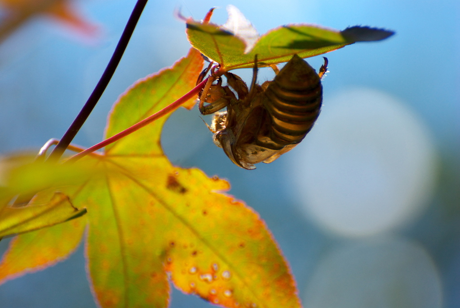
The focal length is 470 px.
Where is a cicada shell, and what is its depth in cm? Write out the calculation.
Location: (264, 113)
Edge pixels: (214, 137), (326, 69)
Span in pixels = √((326 - 214)² + (137 - 69)²) = 131 px
Real span ≈ 2.8 cm
Distance = focal length × real span / span in pixels = 470 × 2.8 / 131 = 10.0 cm
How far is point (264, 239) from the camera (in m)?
0.092
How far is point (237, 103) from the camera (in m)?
0.104
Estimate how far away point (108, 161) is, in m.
0.104
